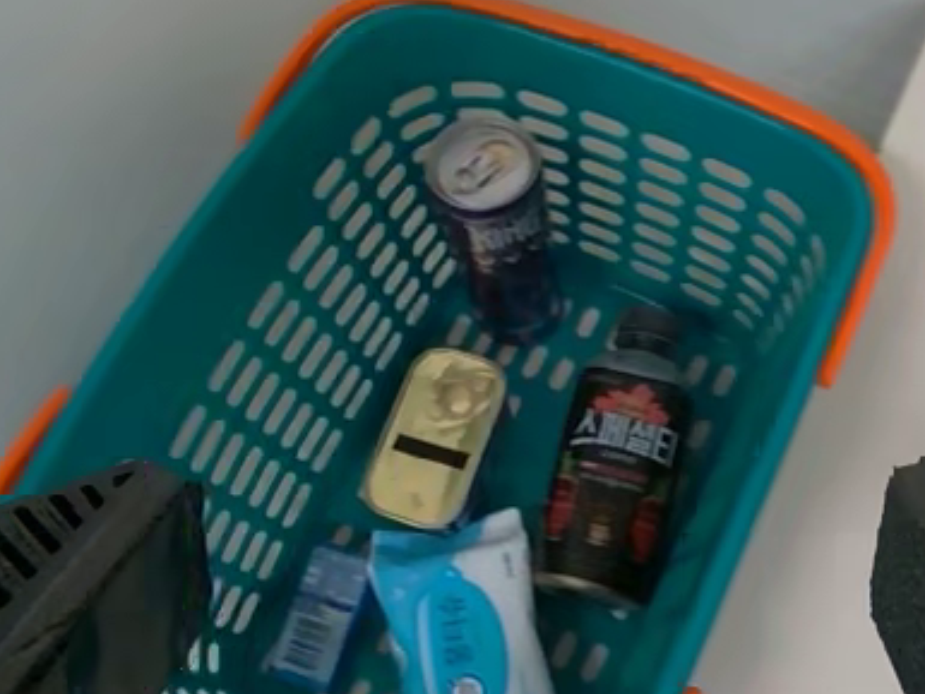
### With y measured upward from the image's bottom edge, is the y of the blue-and-white packet at (452,591) greater than the y of the dark bottle at (630,416)?
No.

### Does a rightward nudge carry the dark bottle at (630,416) away from the centre or toward the centre of the image?
Away from the centre.

### Would cropping away the right half of this picture keep the dark bottle at (630,416) in view?
No.

